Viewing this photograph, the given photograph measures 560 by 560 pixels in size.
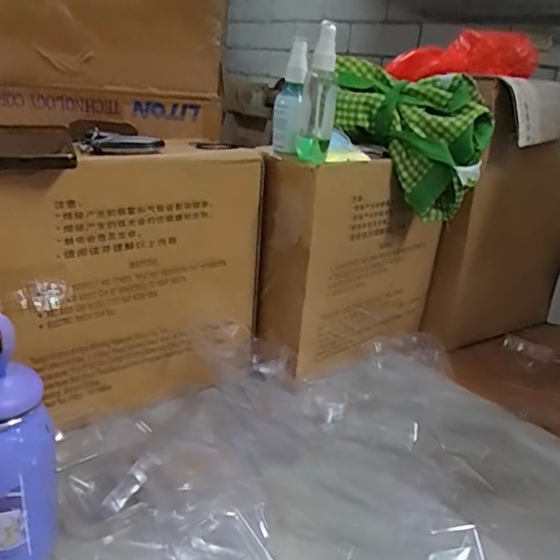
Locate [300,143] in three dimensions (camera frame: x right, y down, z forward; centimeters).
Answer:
(2.2, -14.6, 60.2)

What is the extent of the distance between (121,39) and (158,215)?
308mm

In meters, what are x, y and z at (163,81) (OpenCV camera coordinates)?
(-0.166, -0.282, 0.801)

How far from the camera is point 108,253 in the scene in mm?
544

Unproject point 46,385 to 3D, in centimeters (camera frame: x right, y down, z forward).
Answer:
(-22.7, 10.3, 54.9)

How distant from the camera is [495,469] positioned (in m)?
0.57

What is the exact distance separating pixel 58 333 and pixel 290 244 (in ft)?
0.84

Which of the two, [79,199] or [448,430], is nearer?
[79,199]

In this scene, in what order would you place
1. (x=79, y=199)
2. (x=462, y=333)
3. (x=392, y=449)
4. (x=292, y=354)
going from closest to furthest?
(x=79, y=199), (x=392, y=449), (x=292, y=354), (x=462, y=333)

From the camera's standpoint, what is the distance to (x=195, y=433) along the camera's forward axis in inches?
21.10

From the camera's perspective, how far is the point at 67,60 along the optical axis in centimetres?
72.8

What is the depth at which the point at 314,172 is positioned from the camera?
1.938 ft

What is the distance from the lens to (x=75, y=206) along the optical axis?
506mm

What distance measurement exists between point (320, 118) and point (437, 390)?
1.139 ft

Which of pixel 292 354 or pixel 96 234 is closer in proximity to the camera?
pixel 96 234

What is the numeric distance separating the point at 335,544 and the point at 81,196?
0.37 m

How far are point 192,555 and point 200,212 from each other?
12.77 inches

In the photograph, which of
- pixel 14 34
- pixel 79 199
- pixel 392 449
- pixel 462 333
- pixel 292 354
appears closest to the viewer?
pixel 79 199

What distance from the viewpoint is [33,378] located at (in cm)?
38.9

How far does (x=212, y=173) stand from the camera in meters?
0.59

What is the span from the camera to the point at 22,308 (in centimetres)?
51.3

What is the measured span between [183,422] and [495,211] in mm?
522

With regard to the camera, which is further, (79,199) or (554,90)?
(554,90)
